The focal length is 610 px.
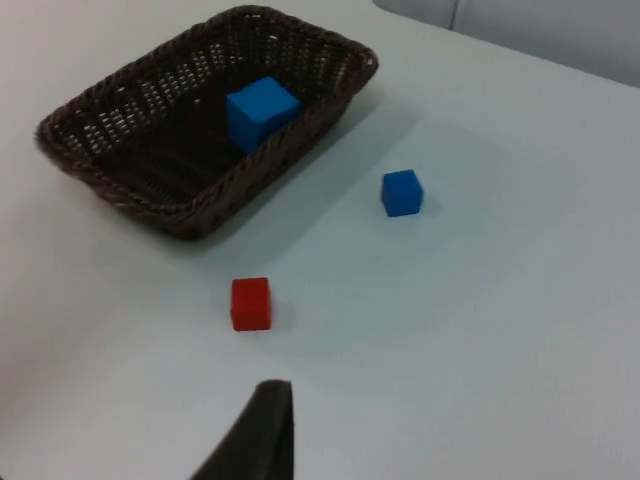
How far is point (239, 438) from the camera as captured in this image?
0.297ft

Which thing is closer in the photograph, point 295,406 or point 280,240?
point 295,406

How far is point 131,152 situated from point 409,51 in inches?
13.98

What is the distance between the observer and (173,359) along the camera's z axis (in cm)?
45.7

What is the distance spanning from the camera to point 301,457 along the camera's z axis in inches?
15.96

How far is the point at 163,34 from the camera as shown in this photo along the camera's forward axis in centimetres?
76.7

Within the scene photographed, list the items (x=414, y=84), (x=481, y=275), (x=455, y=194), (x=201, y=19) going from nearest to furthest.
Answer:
(x=481, y=275) < (x=455, y=194) < (x=414, y=84) < (x=201, y=19)

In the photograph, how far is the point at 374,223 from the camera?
1.799 feet

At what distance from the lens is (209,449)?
411 mm

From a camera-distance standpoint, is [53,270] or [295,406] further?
[53,270]

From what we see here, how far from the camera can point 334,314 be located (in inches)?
18.98

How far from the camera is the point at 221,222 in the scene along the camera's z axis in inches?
21.17

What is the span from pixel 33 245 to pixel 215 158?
18.0 centimetres

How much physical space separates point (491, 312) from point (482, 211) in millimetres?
114

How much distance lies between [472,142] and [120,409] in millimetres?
418

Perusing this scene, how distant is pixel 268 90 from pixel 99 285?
0.234 m

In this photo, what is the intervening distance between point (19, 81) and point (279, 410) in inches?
28.51

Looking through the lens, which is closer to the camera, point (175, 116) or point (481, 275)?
point (481, 275)

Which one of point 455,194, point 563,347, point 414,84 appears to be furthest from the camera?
point 414,84

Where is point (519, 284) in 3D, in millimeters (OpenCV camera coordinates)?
(164, 22, 501)

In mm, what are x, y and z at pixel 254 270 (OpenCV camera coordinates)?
(-54, 11, 513)

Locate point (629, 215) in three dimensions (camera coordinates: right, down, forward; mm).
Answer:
(278, -38, 552)

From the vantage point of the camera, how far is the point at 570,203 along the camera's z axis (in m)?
0.563
